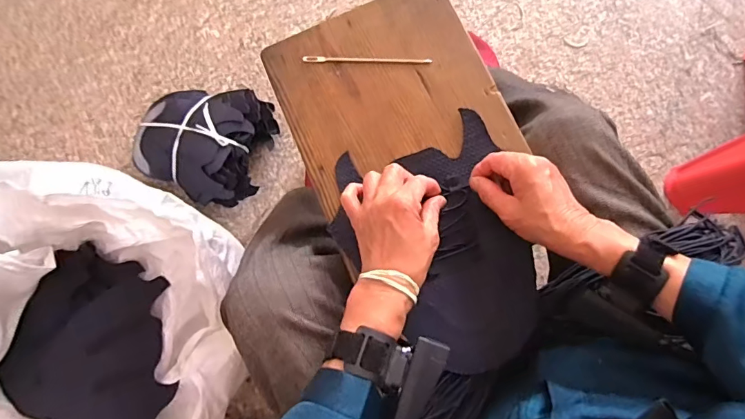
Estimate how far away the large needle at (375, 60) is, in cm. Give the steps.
Edges: (301, 60), (432, 61)
True span ≈ 15.2 cm
Apparent span = √((432 - 301)² + (61 - 60)²) = 131 px
Focal length ≈ 440 px
Depth = focal length · true span / apparent span = 440 · 15.2 / 131 = 51.1 cm
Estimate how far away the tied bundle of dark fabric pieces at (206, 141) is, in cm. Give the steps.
Edges: (136, 134), (279, 134)
True span ≈ 29.2 cm
Apparent span = 279 - 136 = 143 px
Depth = focal length · true span / apparent span = 440 · 29.2 / 143 = 89.8 cm
